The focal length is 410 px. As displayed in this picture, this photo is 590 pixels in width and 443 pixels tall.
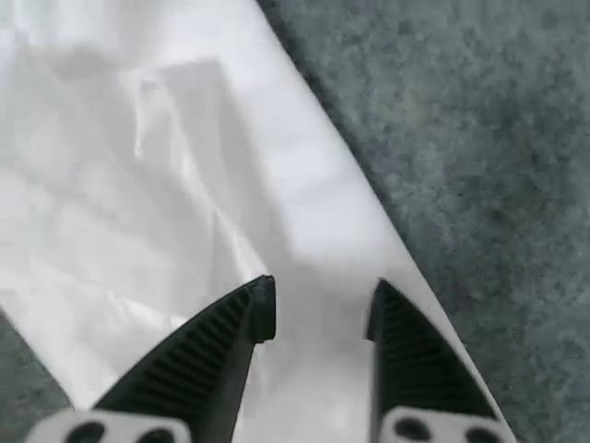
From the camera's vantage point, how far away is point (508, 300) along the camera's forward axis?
15.4 centimetres

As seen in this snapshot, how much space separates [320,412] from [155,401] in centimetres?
8.4

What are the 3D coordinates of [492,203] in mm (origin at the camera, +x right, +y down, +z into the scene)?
(67, -7, 147)

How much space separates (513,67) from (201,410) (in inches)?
5.50

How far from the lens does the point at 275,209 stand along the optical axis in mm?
137

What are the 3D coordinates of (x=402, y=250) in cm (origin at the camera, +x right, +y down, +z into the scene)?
(3.4, 1.0, 14.2)

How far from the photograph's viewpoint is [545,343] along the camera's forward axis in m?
0.158

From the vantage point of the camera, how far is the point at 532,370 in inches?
6.27

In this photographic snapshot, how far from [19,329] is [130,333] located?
36 mm

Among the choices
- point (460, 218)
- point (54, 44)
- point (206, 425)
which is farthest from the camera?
point (460, 218)

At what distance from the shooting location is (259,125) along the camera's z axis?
0.444ft

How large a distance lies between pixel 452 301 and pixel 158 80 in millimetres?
125

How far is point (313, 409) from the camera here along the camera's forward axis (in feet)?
0.493

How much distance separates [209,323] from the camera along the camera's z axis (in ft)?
0.346

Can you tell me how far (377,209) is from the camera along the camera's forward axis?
14.2 cm

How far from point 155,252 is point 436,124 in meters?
0.103

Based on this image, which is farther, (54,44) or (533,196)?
(533,196)

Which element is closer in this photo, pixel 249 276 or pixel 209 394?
pixel 209 394

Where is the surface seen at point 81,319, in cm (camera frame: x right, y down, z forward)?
(-7.3, 3.2, 13.7)

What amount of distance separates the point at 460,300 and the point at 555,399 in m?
0.059

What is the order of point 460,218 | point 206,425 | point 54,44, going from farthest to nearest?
1. point 460,218
2. point 54,44
3. point 206,425

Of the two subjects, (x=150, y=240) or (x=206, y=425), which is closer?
(x=206, y=425)

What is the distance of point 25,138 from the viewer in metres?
0.129
